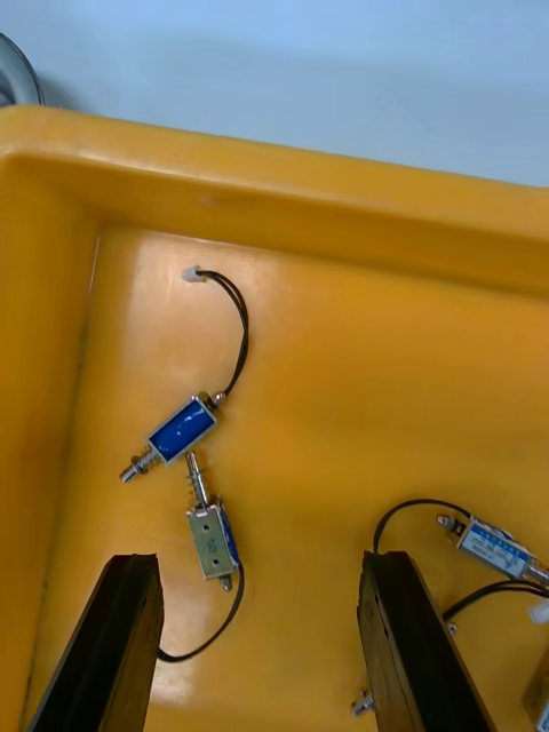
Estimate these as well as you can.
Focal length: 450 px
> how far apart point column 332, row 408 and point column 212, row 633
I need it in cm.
11.8 cm
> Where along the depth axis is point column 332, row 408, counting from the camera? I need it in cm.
19.9 cm
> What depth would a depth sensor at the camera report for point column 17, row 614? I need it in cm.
19.5 cm
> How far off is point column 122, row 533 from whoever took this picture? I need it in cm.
20.7 cm
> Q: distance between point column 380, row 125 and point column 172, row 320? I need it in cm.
12.6 cm
